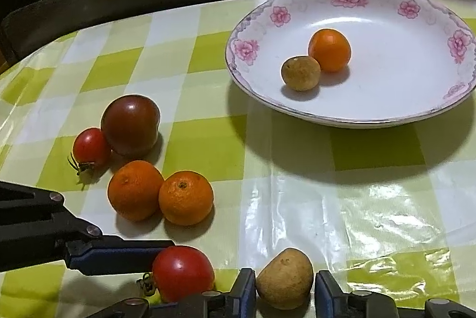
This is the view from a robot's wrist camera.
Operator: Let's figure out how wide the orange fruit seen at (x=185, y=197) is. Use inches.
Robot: ~1.2 in
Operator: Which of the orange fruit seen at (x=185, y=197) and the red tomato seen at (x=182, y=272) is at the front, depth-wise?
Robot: The red tomato
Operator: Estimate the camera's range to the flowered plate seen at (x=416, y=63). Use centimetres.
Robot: ~24.2 cm
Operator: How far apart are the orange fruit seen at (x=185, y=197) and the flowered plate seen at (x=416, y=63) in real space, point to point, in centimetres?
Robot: ~19.0 cm
